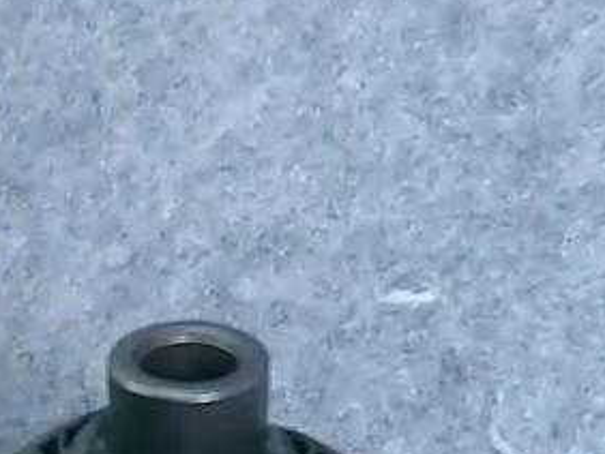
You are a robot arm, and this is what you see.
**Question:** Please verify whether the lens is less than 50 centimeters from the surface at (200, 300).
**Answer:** Yes

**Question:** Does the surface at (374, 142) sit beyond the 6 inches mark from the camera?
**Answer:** Yes

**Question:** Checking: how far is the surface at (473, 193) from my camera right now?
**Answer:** 20.6 centimeters, roughly.

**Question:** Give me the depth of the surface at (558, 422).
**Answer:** Depth: 19.2 centimeters.

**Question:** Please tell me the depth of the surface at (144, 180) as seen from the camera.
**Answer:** Estimated at 22.2 centimeters.

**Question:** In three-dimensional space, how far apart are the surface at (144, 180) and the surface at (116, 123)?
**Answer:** roughly 1.7 centimeters

